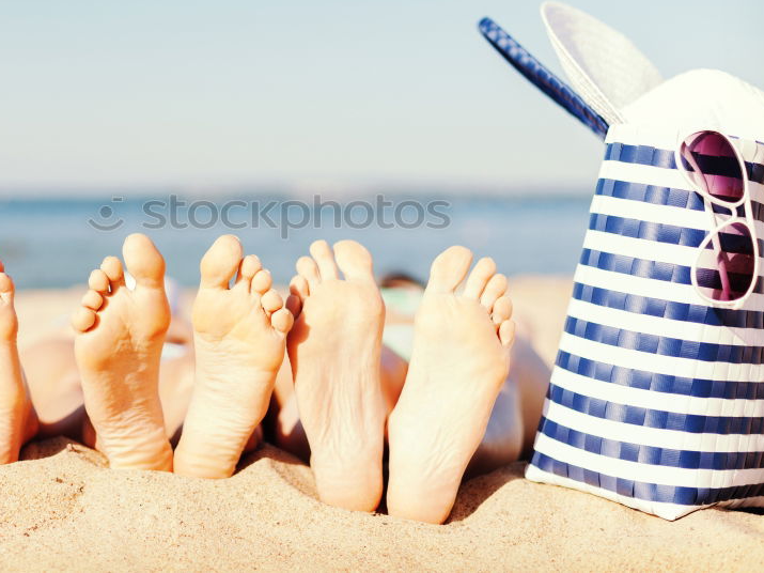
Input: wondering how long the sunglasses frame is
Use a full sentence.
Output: The estimated length of the sunglasses frame is 13.7 cm.
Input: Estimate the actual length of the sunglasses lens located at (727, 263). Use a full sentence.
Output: At full length, the sunglasses lens located at (727, 263) measures close to 6.1 cm.
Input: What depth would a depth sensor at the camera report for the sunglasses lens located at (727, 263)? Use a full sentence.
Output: The distance between the lens and the sunglasses lens located at (727, 263) is 87.0 cm.
